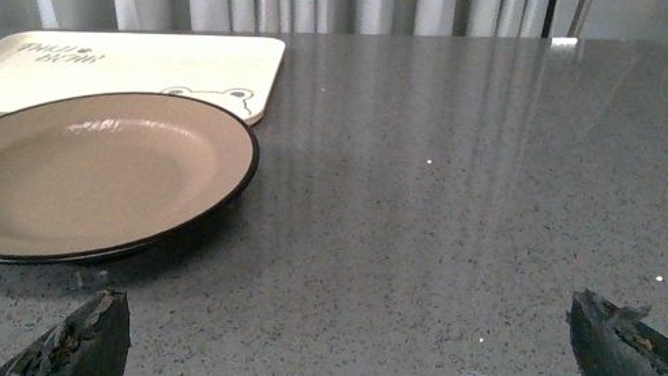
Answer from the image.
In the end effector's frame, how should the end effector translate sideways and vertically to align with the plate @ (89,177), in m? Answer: 0.157 m to the left; 0.124 m down
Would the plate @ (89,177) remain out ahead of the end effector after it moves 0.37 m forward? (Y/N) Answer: N
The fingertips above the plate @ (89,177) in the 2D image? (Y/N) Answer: N
